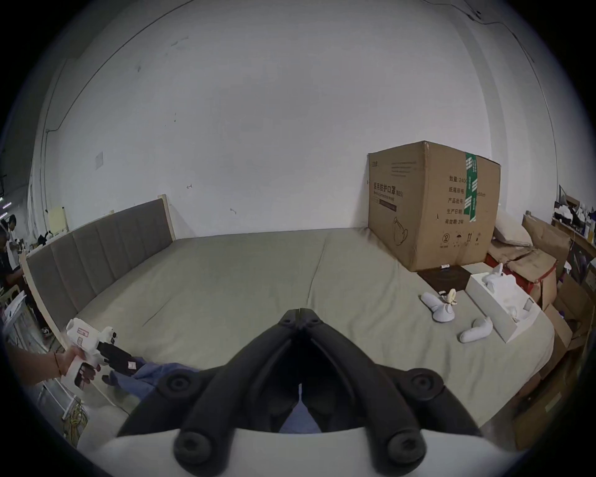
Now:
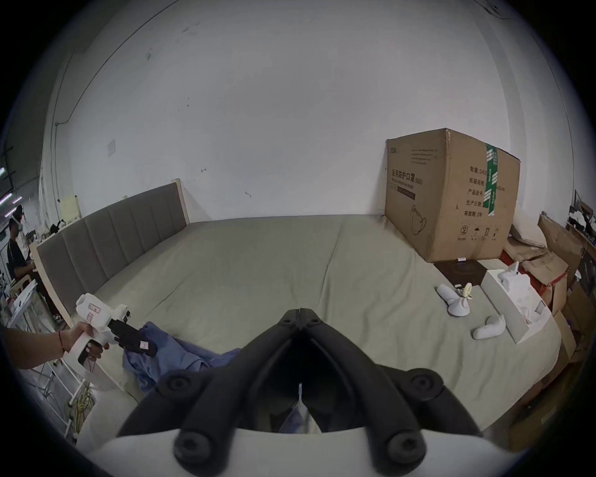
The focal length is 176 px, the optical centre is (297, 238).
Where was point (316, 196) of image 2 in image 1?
[300, 212]
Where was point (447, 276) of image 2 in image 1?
[430, 283]
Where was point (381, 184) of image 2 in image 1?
[363, 198]
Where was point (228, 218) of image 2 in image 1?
[214, 235]
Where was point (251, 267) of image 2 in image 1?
[237, 284]
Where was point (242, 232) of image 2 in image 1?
[228, 248]
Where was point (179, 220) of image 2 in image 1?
[165, 236]
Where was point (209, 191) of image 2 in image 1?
[194, 208]
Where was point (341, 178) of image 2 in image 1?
[324, 193]
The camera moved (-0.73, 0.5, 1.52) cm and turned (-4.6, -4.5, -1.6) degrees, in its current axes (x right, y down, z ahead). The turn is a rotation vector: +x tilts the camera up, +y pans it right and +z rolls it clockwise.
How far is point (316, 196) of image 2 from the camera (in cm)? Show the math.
In image 1: (300, 212)
Lens distortion: small
Without the rotation = (300, 212) rotated by (4.6, 4.5, 1.6) degrees = (315, 197)
Disparity in x = 315 - 316 = -1 px, too small to triangulate
Estimated depth ≈ 111.0 cm
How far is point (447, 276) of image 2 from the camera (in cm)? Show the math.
In image 1: (430, 283)
Lens distortion: too large to triangulate
Estimated depth ≈ 46.6 cm
